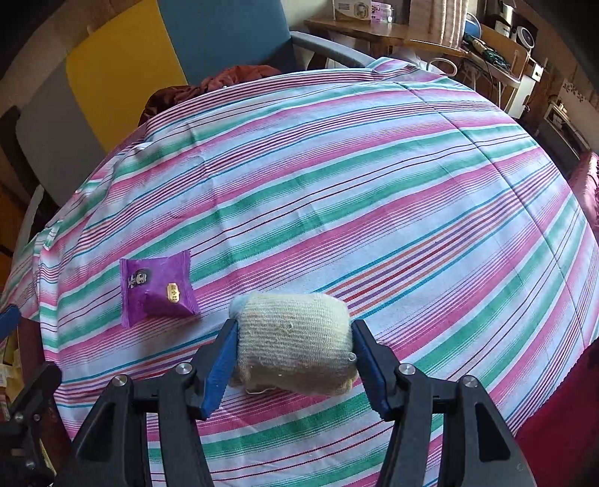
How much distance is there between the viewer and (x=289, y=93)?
10.57 inches

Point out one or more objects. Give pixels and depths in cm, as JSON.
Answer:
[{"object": "rolled cream sock", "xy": [295, 345], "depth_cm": 10.4}, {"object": "purple snack packet", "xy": [157, 289], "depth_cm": 14.3}, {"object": "striped tablecloth", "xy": [374, 169], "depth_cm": 20.0}]

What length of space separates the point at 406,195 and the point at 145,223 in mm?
258

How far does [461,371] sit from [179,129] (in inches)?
15.19

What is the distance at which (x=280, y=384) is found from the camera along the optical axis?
10.6 centimetres

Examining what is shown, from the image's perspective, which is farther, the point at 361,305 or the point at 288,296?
the point at 361,305

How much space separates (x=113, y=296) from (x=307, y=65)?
121.1 centimetres

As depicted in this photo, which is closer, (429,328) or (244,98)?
(429,328)

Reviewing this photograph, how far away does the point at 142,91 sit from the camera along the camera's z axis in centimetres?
46.4

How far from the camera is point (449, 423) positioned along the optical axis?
53 millimetres

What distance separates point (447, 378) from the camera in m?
0.12

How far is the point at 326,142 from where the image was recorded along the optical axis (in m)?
0.22

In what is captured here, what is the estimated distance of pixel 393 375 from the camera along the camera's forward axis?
72 mm

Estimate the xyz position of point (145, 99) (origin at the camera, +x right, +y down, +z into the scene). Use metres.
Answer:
(-0.488, -0.530, 0.489)

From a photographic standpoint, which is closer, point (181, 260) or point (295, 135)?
point (181, 260)

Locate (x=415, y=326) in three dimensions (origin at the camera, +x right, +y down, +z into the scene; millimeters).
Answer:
(85, 46, 141)

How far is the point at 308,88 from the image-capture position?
273 millimetres

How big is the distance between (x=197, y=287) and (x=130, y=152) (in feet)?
0.72
